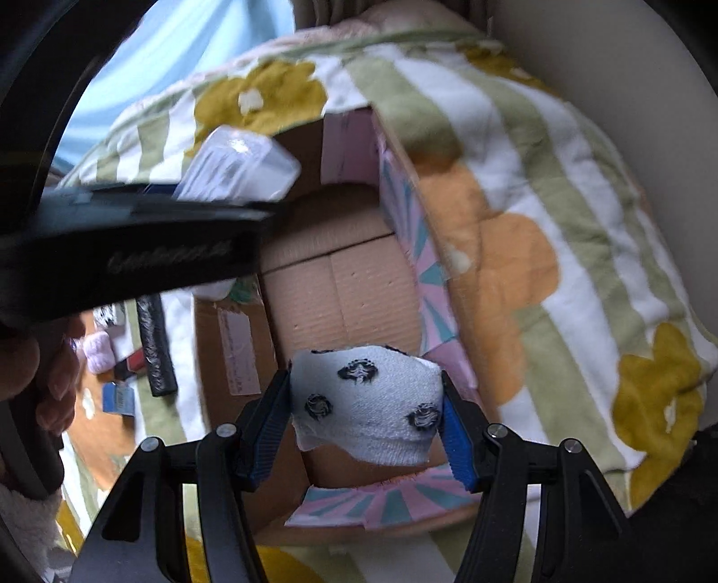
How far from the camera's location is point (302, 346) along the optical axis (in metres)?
0.252

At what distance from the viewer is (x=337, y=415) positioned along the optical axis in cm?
9.6

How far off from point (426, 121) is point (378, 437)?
314mm

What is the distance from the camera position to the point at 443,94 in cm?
25.4

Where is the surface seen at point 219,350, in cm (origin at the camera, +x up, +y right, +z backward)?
(-3.1, -9.9, -17.6)

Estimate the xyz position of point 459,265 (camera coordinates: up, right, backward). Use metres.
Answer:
(0.040, 0.099, -0.255)

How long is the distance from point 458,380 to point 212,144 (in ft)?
0.634

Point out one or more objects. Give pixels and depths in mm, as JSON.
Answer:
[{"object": "folded white sock", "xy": [365, 403], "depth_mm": 93}, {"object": "floss-pick box", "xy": [238, 167], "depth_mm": 104}, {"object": "black cylinder", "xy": [155, 345], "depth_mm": 255}]

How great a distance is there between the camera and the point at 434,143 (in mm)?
265

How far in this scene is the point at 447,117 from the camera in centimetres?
25.1

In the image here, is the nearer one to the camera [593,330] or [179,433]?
[593,330]

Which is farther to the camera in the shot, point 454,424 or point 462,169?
point 462,169

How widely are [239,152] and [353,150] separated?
0.165 m

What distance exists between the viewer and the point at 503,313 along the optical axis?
242mm

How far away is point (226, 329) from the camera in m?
0.190

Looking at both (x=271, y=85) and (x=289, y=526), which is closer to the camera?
(x=289, y=526)

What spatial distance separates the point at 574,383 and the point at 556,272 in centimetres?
11.9

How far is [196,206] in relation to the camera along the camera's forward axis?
0.061 metres
